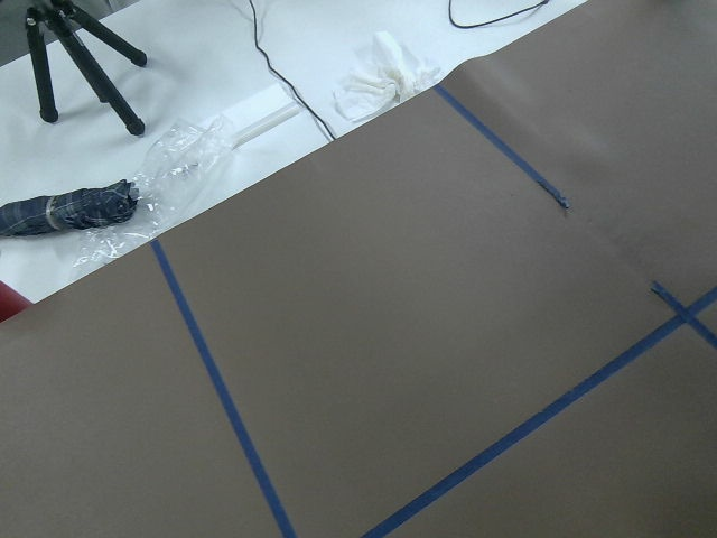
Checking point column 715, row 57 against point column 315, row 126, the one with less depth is point column 715, row 57.
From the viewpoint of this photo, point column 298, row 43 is 97.6 centimeters away.
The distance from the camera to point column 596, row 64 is 65.3 centimeters.
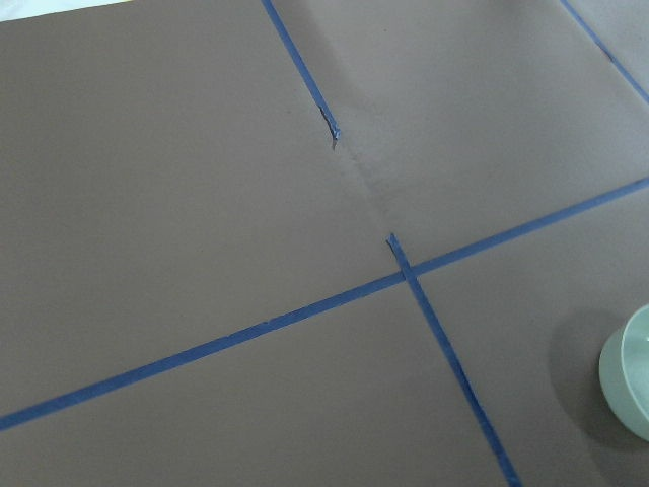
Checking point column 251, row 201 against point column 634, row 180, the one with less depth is point column 251, row 201.
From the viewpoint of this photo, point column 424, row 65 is 54.0 centimeters away.
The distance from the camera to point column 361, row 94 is 50.7 centimeters.
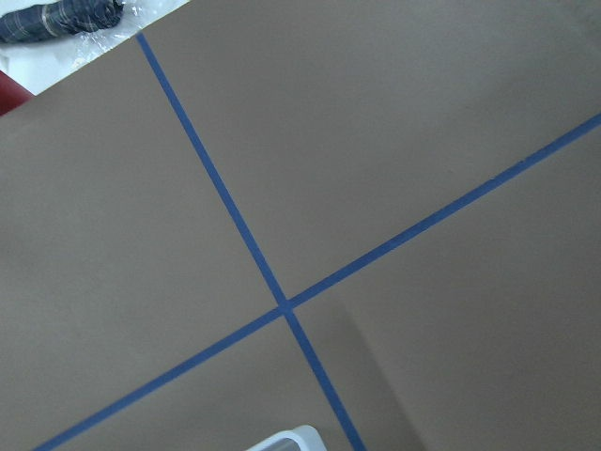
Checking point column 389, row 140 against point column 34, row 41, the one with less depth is point column 389, row 140.
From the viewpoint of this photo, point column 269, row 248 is 43.9 centimeters away.
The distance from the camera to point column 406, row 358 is 38.9 centimeters.
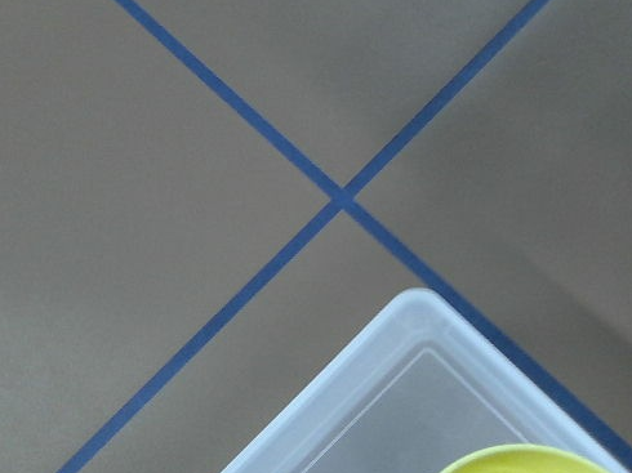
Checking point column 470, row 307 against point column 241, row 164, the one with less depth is point column 470, row 307.
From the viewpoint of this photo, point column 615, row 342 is 33.4 centimeters away.
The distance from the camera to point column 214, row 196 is 41.6 centimeters.
